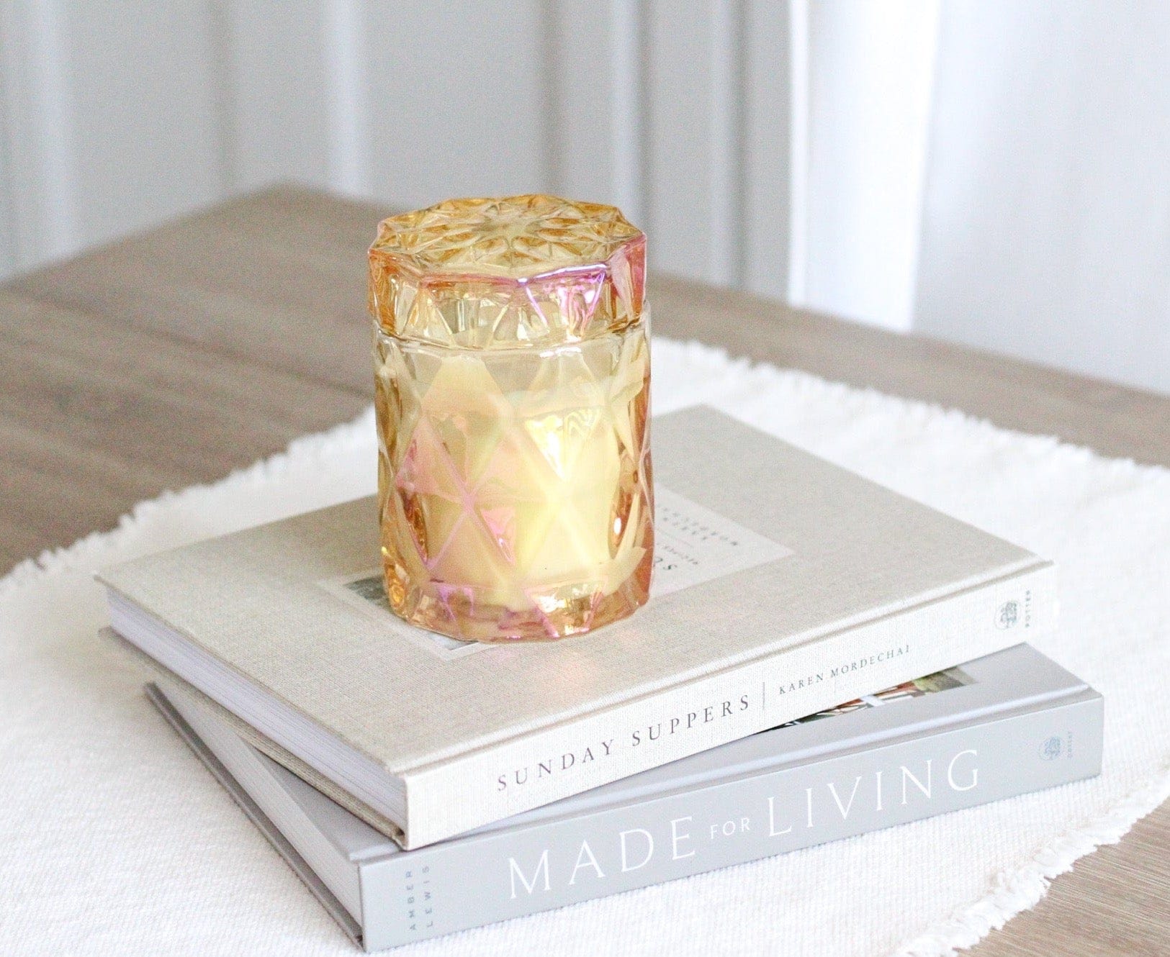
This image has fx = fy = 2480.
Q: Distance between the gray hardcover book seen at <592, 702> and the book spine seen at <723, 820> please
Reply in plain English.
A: I'd say 2.5 in.
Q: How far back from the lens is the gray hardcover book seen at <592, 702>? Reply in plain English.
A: That's 31.2 in.
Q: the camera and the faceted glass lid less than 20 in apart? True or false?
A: false
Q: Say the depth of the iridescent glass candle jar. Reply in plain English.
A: Close to 31.4 in.
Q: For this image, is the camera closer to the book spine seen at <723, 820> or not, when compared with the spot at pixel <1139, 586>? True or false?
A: true
